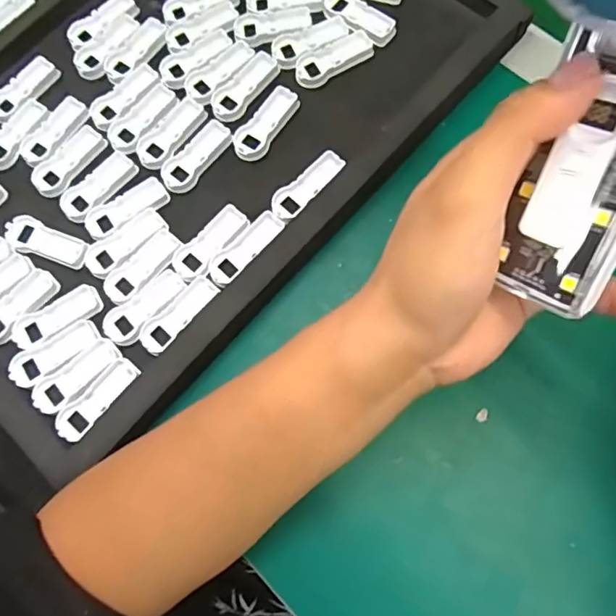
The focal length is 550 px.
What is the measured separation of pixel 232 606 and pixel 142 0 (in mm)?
469

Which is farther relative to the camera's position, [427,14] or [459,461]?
[427,14]

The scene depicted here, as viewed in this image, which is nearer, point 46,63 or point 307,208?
point 307,208

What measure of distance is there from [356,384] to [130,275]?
0.610 ft

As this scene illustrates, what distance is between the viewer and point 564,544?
303 mm

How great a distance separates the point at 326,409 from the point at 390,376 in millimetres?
31

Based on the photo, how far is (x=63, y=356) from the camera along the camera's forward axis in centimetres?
33.7

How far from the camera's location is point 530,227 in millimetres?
203

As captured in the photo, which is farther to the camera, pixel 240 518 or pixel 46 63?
pixel 46 63

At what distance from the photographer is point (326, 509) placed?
0.32 m

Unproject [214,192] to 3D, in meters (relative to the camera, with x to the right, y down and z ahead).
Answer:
(-0.062, -0.077, 0.364)

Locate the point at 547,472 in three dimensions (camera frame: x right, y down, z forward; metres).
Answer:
(0.137, 0.095, 0.315)

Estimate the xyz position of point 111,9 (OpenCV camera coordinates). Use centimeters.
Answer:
(-14.5, -22.0, 40.4)

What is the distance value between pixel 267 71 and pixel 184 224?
12.5 cm

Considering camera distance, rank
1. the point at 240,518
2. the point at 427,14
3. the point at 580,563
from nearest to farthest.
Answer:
the point at 240,518, the point at 580,563, the point at 427,14

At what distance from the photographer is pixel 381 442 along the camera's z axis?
1.047 feet

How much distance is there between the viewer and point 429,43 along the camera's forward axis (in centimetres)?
37.9

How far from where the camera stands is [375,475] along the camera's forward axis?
321 millimetres

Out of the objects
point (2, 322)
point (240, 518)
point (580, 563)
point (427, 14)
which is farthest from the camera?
point (427, 14)

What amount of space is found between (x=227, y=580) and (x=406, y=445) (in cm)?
22.3

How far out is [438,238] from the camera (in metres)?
0.19

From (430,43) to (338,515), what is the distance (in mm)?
317

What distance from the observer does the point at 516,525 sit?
0.31 metres
